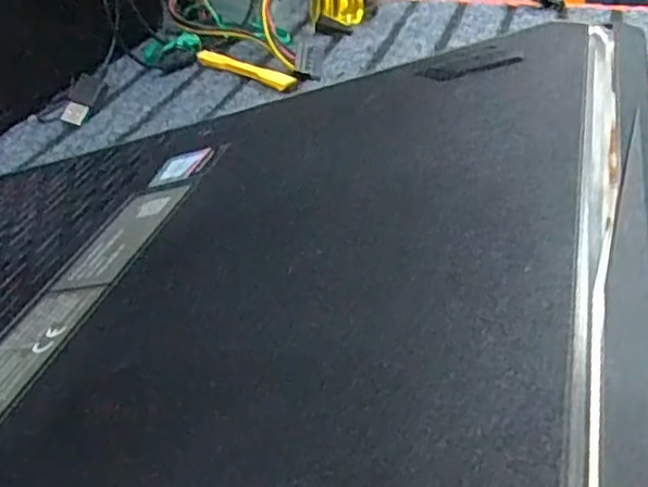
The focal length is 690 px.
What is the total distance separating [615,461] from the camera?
0.244 feet

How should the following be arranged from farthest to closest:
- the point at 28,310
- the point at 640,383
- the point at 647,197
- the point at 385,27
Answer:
the point at 385,27, the point at 28,310, the point at 647,197, the point at 640,383

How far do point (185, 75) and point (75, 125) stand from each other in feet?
0.26

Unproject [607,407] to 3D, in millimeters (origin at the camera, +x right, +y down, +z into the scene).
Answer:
(33, 19, 79)

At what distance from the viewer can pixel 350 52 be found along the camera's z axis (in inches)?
17.49

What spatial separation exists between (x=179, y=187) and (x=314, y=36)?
0.32 meters

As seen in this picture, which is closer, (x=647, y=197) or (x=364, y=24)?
(x=647, y=197)

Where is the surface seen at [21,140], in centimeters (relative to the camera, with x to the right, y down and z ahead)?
(-16.3, -5.5, 37.1)

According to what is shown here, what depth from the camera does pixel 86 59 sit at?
41.8 cm

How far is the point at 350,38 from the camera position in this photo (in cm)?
46.2

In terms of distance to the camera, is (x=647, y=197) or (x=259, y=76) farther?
(x=259, y=76)

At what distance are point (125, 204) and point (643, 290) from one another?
135mm

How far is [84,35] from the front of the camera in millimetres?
413

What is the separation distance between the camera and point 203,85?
417mm

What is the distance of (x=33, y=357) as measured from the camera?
13.6 cm

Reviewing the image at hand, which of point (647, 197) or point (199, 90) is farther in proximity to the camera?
point (199, 90)

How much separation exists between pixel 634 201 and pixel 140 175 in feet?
0.46

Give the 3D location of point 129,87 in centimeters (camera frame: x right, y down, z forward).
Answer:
(-11.9, -9.5, 42.1)

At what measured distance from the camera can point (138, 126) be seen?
381 millimetres

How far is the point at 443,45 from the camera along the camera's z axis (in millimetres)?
448

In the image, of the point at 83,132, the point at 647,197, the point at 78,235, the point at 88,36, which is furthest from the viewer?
the point at 88,36

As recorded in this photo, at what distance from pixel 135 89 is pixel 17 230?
23.1 centimetres

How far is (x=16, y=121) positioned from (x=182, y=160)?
241 mm
